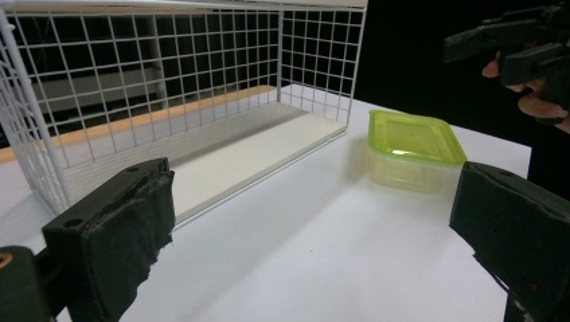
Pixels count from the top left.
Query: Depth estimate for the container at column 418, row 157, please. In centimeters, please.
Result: 31.9 cm
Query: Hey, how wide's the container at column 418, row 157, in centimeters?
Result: 10.4 cm
